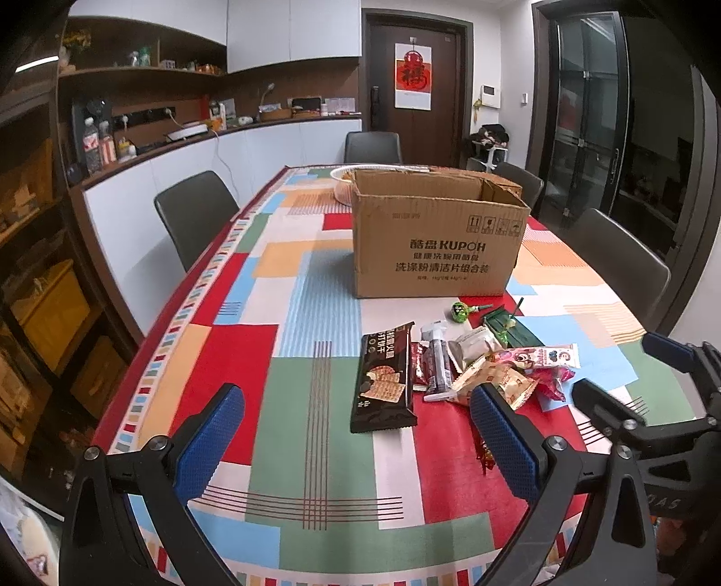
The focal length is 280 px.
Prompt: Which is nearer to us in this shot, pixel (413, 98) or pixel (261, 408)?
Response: Pixel (261, 408).

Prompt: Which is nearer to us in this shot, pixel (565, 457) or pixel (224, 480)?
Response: Pixel (565, 457).

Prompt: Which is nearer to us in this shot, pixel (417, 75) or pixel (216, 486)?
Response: Pixel (216, 486).

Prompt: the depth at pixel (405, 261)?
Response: Approximately 348 mm.

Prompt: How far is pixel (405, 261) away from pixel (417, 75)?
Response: Approximately 2513 mm.

